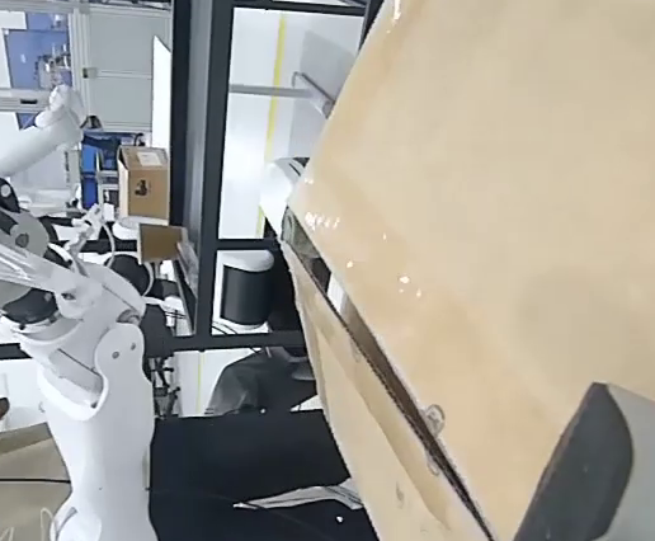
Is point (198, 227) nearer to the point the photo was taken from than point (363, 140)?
Nope.
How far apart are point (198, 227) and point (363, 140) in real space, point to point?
627 mm.
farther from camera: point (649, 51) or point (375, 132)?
Point (375, 132).
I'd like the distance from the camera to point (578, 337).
143 mm.
